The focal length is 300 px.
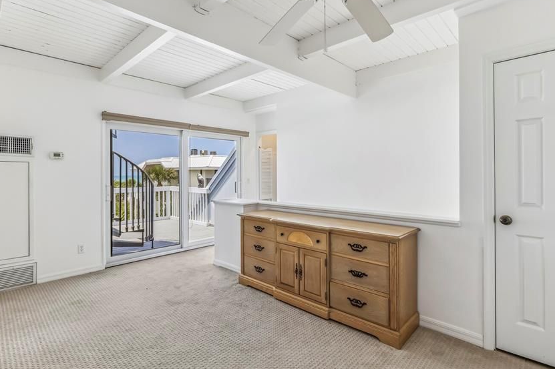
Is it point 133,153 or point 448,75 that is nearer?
point 448,75

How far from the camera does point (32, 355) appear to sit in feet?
6.76

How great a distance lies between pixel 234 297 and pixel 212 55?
2703mm

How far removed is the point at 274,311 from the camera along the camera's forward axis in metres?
2.74

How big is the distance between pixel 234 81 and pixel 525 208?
3.30 meters

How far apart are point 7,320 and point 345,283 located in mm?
2909

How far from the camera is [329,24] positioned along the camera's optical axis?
2750mm

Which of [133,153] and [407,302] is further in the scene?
[133,153]

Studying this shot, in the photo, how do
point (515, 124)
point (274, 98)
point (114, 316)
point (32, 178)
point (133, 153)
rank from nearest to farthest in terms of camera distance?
1. point (515, 124)
2. point (114, 316)
3. point (32, 178)
4. point (133, 153)
5. point (274, 98)

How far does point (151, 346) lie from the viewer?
2189 mm

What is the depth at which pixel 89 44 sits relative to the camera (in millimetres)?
3069

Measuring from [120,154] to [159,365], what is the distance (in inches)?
123

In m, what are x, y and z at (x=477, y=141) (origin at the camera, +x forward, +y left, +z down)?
(2.18, -1.46, -0.32)

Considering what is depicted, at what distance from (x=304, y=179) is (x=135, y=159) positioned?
265cm

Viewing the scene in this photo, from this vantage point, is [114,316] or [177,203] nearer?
[114,316]

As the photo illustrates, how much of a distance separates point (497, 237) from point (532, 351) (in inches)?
29.6

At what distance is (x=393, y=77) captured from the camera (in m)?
3.84

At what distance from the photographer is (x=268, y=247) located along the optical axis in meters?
3.13

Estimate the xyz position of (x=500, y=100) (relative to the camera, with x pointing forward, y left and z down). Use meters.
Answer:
(2.09, -1.57, -0.59)

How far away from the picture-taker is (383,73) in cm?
390

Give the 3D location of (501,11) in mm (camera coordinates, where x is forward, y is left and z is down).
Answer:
(2067, -1570, -1223)

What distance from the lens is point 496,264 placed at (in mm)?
2151

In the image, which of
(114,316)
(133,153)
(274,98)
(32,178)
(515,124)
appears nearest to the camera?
(515,124)
